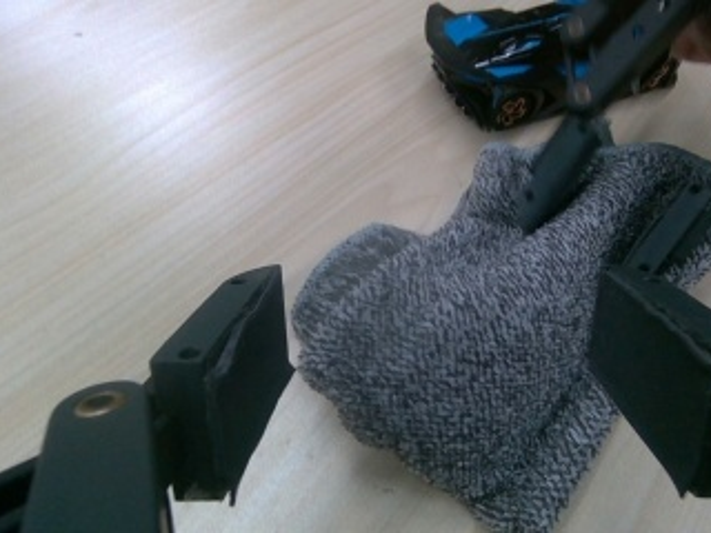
depth reading for pixel (516,429) ... 14 centimeters
depth reading for pixel (447,136) ... 24 centimeters
depth reading for pixel (549,178) ... 16 centimeters
depth reading for pixel (265,383) ... 9 centimeters
